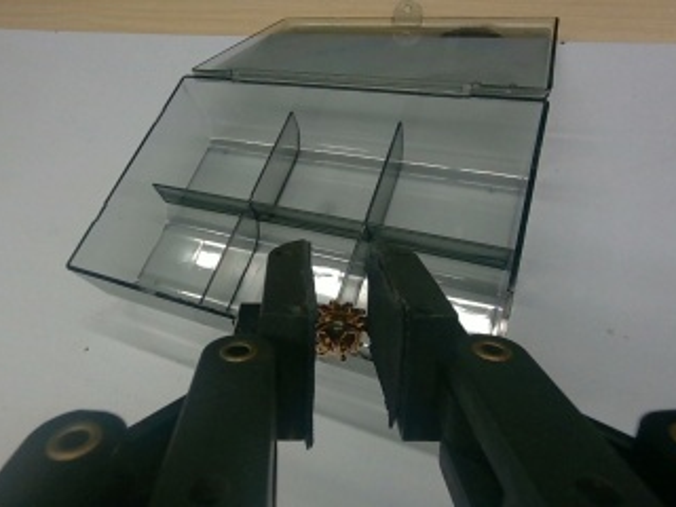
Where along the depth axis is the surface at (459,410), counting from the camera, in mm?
71 mm.
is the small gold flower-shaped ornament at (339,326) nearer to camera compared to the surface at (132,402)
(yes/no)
Yes.
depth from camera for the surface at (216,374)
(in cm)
6.5 cm.
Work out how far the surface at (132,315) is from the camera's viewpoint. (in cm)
23.2 cm.
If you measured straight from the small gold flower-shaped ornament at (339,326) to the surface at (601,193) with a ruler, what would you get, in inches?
6.6 in.
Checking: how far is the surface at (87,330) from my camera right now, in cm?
23.2 cm.
